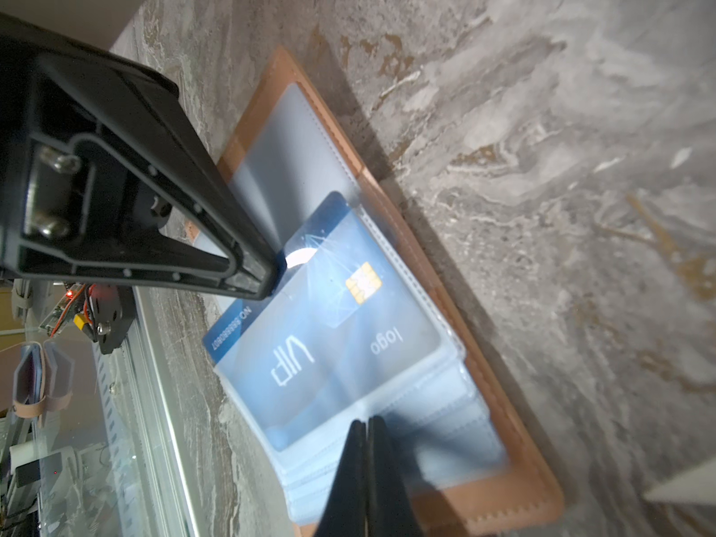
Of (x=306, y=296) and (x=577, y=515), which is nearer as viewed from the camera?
(x=577, y=515)

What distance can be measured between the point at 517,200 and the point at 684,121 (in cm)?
3.3

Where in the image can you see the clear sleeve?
(300, 257)

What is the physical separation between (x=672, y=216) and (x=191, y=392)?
0.752ft

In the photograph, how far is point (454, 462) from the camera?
0.263ft

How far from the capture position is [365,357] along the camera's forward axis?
9.3 cm

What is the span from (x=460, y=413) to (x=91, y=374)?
0.398 metres

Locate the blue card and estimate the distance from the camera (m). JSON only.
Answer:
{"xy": [228, 337], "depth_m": 0.124}

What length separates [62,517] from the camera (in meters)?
0.391

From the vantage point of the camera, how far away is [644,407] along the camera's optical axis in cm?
6.4

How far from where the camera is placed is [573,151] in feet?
0.235

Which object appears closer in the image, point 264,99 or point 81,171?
point 81,171

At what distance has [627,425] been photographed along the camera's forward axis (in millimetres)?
66

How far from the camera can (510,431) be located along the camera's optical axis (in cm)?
7.5

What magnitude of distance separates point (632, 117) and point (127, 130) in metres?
0.127

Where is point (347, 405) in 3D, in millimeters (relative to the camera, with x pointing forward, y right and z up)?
(98, -3, -41)

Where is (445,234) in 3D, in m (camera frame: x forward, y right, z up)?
(0.091, 0.027, 0.010)

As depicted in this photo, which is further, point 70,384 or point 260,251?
point 70,384

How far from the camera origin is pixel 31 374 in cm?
48.2
